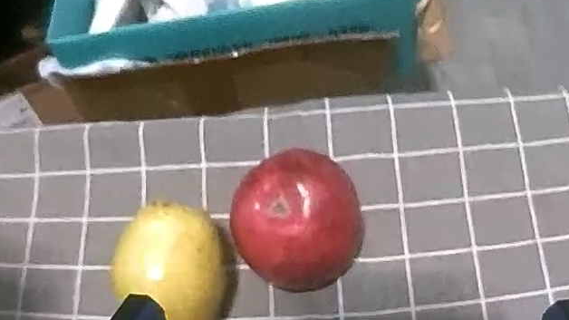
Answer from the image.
If you nudge a selection box from the yellow fruit near (172, 251) to the red apple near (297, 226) on this image using arrow keys, do you press right or left?
Answer: right
To put the red apple on the opposite side of the yellow fruit near (172, 251) in the camera's view, should it be moved right or left?
Answer: left
Someone sees this photo reflected in a mirror. Which half, right or left, should they look at to find the part of the teal box near (383, 9)?
Answer: left
With x increasing rightward, is the step dx from the teal box near (383, 9) to the image centre positive?
Answer: no
